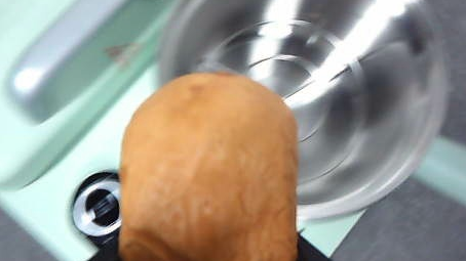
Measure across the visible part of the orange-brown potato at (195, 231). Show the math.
Actual size: about 4.2 cm
Edge pixels: (120, 232), (295, 230)
Apparent size = sqrt((295 - 120)^2 + (232 - 230)^2) = 175 px
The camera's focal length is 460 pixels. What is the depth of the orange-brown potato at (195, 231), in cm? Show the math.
Depth = focal length * actual size / apparent size = 460 * 4.2 / 175 = 11.0 cm
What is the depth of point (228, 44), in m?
0.300
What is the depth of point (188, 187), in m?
0.103
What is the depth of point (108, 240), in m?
0.304
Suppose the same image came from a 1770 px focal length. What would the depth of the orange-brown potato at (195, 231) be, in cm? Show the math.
Depth = focal length * actual size / apparent size = 1770 * 4.2 / 175 = 42.5 cm
